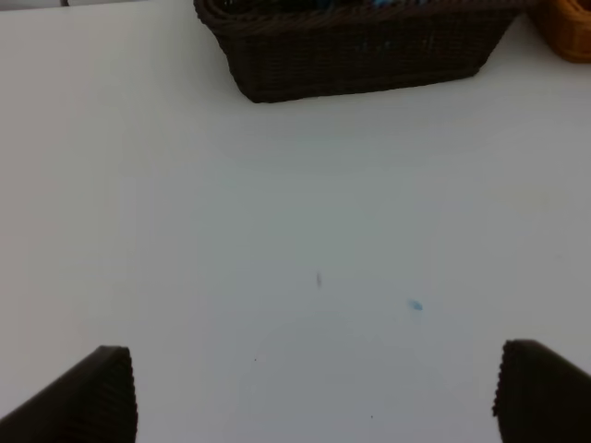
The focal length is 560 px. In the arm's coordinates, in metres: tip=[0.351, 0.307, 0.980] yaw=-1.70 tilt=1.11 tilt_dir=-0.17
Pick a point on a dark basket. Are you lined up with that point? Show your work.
Dark basket: at (360, 55)
Spot straight below the gripper: below the image
Error right in the image ≈ 0.067 m
Error up in the image ≈ 0.392 m
Image right, in the arm's axes = (cos(yaw), sin(yaw)) = (cos(-1.70), sin(-1.70)) = (-0.129, -0.992)
Image up, in the arm's axes = (-sin(yaw), cos(yaw)) = (0.992, -0.129)
Move = error right × image right + error up × image up = 0.067 × (-0.129, -0.992) + 0.392 × (0.992, -0.129) = (0.380, -0.117) m
Target = tip + move = (0.351, 0.307) + (0.380, -0.117) = (0.731, 0.190) m
Distance to move = √(0.380² + (-0.117)²) = 0.398 m
Lined up (within 0.02 m)? 0.398 ≥ 0.02, so no
